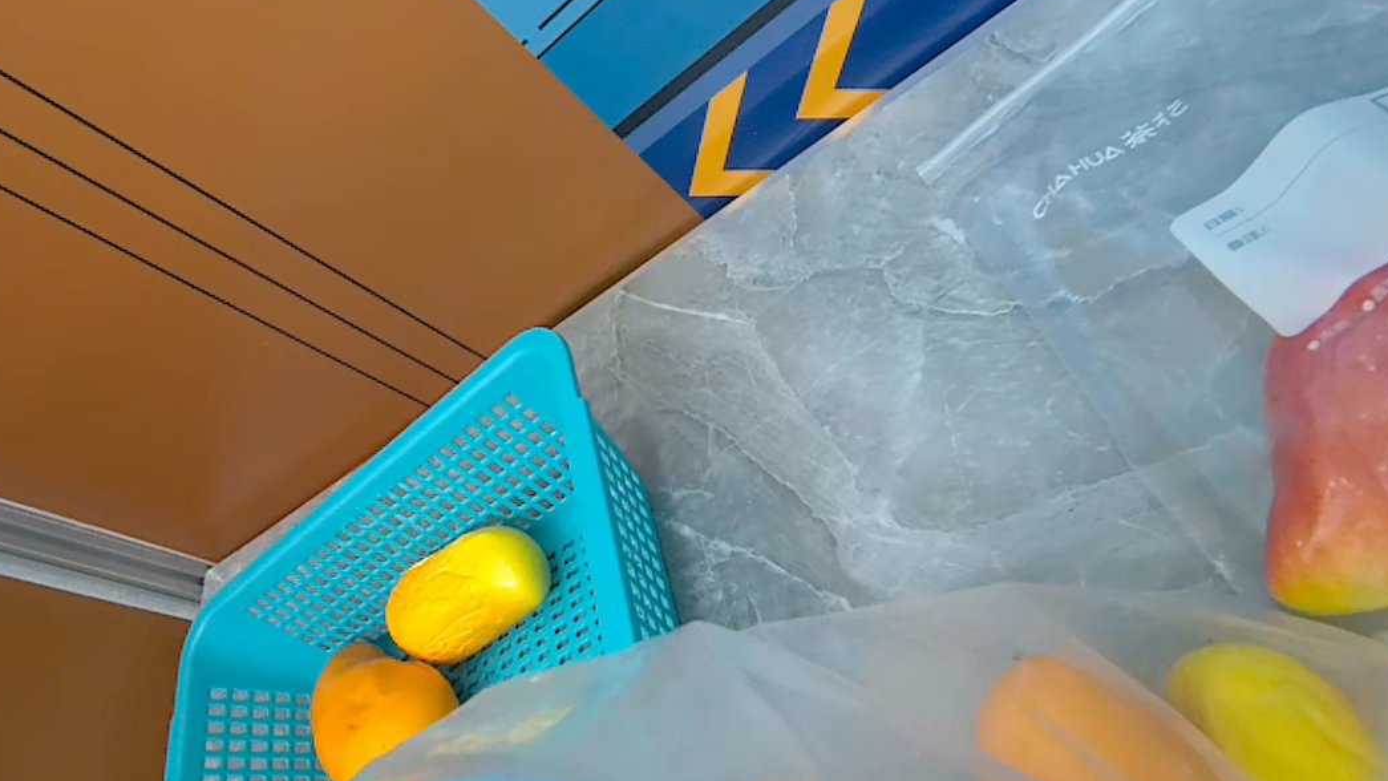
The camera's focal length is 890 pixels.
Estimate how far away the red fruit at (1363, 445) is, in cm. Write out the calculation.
True size ~ 10.2 cm
Endpoints: (1358, 613), (1370, 274)
Apparent size = sqrt((1370 - 1358)**2 + (613 - 274)**2) = 339 px
Depth = focal length * true size / apparent size = 890 * 10.2 / 339 = 26.8 cm
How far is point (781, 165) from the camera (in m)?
0.580
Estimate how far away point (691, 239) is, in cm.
58.2
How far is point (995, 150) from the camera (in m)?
0.455
